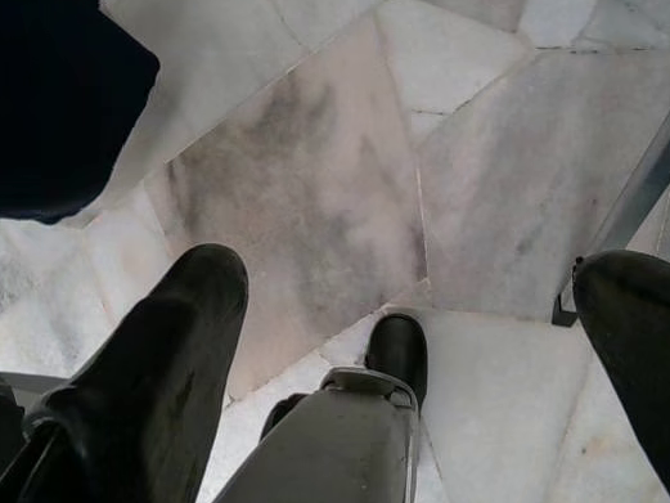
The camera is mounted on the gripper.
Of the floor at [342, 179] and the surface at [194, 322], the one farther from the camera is the floor at [342, 179].
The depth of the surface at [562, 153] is 59.4cm.
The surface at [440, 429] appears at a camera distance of 63.0cm.
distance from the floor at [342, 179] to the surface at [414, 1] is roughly 23.2cm
